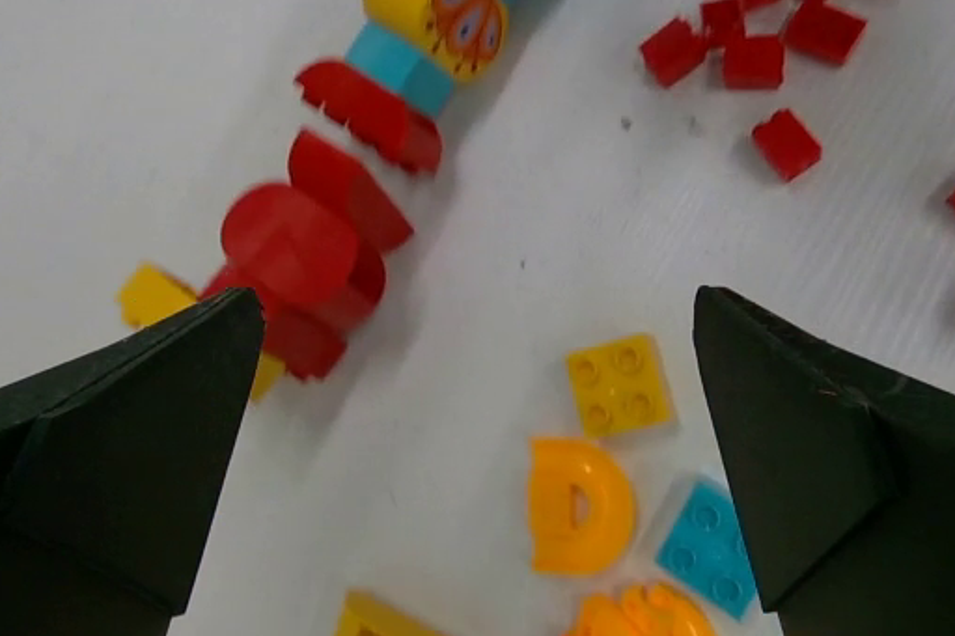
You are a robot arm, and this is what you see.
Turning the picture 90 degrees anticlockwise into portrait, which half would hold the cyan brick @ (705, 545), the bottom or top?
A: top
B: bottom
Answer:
A
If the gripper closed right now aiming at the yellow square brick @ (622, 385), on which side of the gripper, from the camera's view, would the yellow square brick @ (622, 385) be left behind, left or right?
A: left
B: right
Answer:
B
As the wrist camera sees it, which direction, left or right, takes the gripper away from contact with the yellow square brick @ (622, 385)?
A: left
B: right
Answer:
A
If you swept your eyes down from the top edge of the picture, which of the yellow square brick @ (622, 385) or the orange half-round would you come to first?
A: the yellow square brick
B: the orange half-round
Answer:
A
